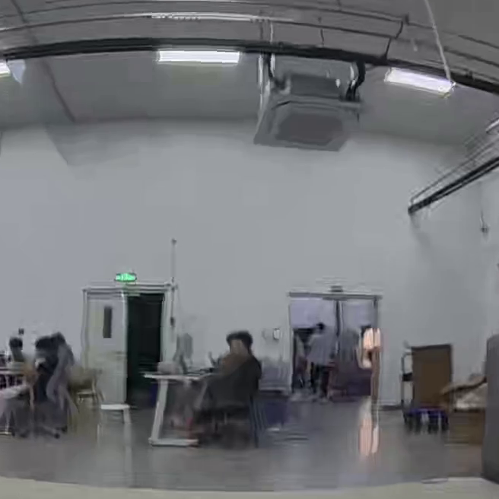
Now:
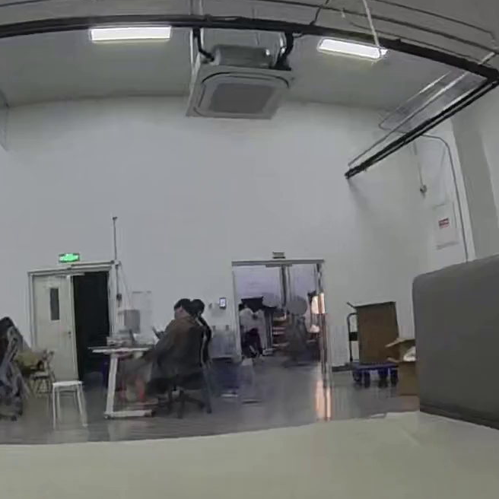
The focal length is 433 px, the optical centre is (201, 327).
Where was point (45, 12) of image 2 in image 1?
[114, 31]
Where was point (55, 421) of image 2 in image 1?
[99, 442]
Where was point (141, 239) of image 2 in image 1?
[200, 263]
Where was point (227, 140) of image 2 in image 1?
[290, 169]
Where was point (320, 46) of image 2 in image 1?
[389, 77]
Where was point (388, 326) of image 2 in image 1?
[443, 370]
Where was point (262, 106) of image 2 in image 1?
[330, 137]
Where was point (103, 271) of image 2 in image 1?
[159, 294]
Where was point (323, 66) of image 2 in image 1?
[392, 98]
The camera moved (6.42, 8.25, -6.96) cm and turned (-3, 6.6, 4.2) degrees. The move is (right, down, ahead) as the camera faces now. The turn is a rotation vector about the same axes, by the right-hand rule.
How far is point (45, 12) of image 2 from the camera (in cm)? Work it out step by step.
In image 1: (114, 31)
Lens distortion: too large to triangulate
Depth ≈ 460.2 cm
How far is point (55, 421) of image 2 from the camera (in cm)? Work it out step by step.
In image 1: (99, 442)
Lens distortion: too large to triangulate
Depth ≈ 433.6 cm
